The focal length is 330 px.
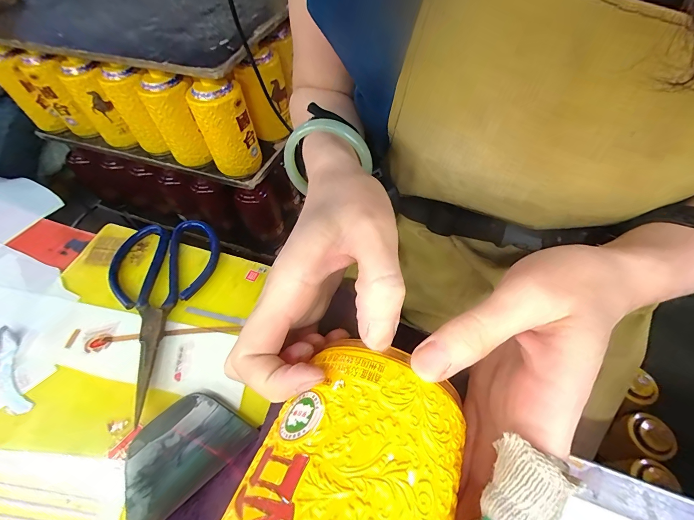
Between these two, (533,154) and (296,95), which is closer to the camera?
(533,154)

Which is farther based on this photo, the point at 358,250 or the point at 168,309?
the point at 168,309

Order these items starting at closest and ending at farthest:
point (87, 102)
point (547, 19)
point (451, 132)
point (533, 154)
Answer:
point (547, 19) → point (533, 154) → point (451, 132) → point (87, 102)

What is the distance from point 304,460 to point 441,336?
0.076 m

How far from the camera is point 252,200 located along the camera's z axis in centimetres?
68.3

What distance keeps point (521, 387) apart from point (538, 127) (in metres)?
0.129

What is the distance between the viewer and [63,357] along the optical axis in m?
0.261

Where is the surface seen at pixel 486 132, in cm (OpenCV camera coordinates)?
(8.1, -7.3, 18.8)

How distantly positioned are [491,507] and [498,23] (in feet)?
0.663

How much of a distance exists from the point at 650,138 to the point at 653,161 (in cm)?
1.4

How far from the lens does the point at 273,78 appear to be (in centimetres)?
60.6

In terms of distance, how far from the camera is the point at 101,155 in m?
0.754

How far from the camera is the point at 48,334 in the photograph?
0.269 metres

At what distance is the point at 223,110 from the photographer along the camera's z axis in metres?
0.527

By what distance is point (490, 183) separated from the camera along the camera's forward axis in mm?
214

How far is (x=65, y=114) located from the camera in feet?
2.325

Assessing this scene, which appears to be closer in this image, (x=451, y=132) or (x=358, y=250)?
(x=358, y=250)

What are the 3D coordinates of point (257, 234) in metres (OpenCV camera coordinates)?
(-0.215, -0.063, 0.785)

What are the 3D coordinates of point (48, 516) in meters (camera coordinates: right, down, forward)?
(-0.192, 0.165, 0.209)

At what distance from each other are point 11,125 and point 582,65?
1208 millimetres

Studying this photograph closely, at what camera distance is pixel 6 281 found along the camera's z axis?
309 mm

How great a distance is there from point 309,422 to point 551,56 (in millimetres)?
187

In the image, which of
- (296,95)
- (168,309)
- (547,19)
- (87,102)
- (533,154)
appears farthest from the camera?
(87,102)
